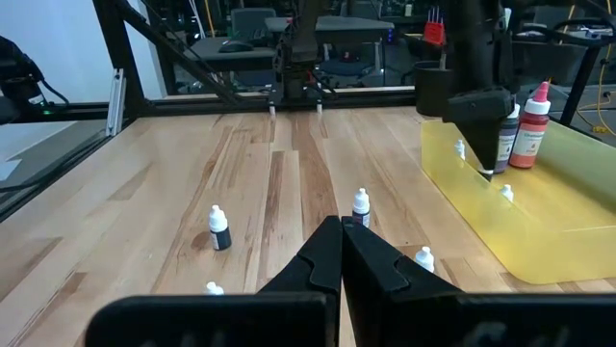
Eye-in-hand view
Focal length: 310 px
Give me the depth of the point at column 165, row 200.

Roughly 0.409 meters from the viewpoint.

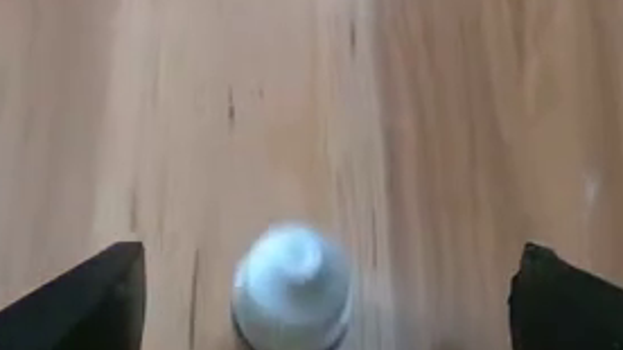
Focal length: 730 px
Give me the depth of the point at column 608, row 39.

Roughly 0.165 meters from the viewpoint.

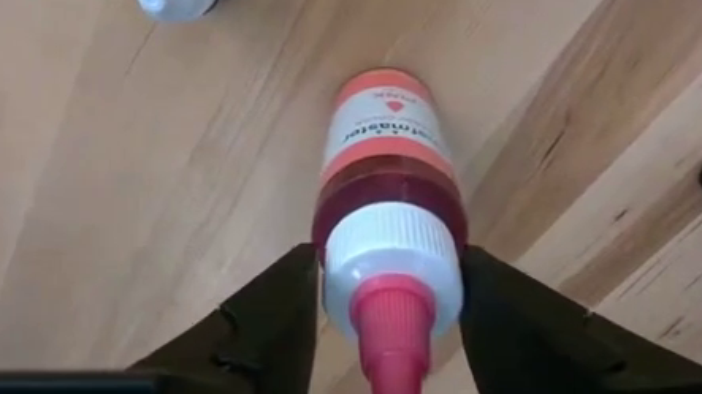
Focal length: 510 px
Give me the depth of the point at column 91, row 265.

Roughly 0.218 meters from the viewpoint.

